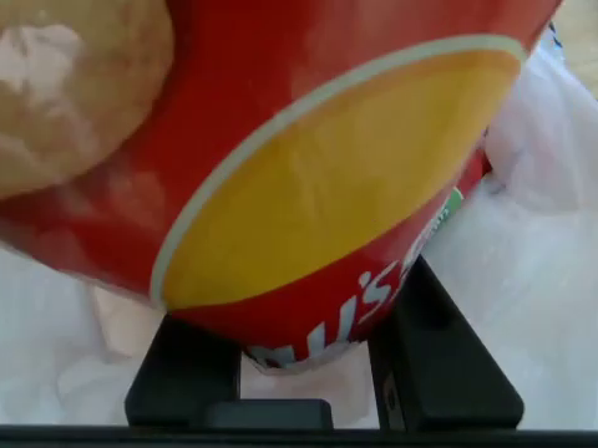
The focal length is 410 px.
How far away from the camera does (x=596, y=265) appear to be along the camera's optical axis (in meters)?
0.167

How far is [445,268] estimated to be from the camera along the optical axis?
0.548ft

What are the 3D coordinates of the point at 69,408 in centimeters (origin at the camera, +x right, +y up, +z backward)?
(-10.5, -8.5, -17.9)

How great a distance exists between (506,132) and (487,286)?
6.2 centimetres

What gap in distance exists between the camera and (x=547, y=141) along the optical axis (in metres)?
0.162

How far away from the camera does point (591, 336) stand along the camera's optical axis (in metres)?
0.158

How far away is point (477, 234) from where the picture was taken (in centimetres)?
17.1

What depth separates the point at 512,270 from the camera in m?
0.162

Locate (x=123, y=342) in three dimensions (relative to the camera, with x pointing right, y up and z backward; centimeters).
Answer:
(-8.2, -5.6, -18.6)

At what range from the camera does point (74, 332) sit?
7.65 inches

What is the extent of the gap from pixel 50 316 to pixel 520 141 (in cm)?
23.0

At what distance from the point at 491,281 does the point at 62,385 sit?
194 mm

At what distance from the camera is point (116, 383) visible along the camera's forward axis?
0.180m

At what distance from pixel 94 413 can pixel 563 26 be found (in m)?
0.307

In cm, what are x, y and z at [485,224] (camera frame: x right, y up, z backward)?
(7.6, 0.0, -17.2)

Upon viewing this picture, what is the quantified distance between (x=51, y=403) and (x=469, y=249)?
19.8 cm

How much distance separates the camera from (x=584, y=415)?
14.8cm
